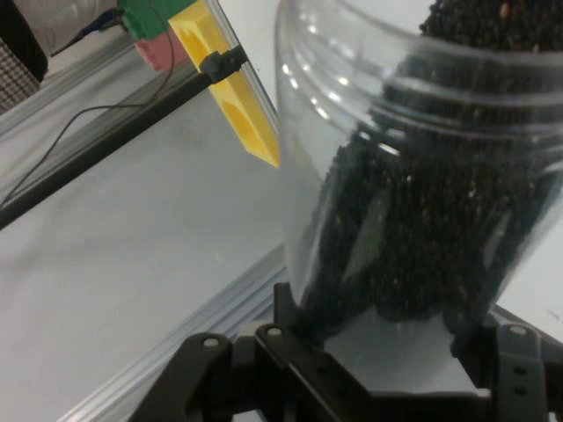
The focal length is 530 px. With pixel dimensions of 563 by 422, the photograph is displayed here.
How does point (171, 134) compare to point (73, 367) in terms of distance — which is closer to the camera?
point (73, 367)

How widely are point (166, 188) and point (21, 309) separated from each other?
448mm

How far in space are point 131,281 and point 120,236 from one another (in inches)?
7.29

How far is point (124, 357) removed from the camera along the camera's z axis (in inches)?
40.28

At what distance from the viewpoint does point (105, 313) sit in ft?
3.724

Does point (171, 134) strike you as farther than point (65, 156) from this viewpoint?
No

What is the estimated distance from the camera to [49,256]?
1.383m

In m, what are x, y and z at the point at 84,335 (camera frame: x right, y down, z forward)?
(-0.407, 0.259, 1.110)

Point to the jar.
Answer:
(422, 194)

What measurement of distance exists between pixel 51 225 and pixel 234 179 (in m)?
0.564

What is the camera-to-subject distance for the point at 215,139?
1.502m

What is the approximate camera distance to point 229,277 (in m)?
1.071

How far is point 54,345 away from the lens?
112.0 cm

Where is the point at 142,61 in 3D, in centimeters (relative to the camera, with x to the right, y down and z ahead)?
(-59.3, -63.6, 228.8)

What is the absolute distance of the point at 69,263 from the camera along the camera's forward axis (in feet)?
4.346

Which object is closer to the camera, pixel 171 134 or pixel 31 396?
pixel 31 396

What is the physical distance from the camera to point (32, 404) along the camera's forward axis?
1.022 metres

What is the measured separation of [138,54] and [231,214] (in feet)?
4.733
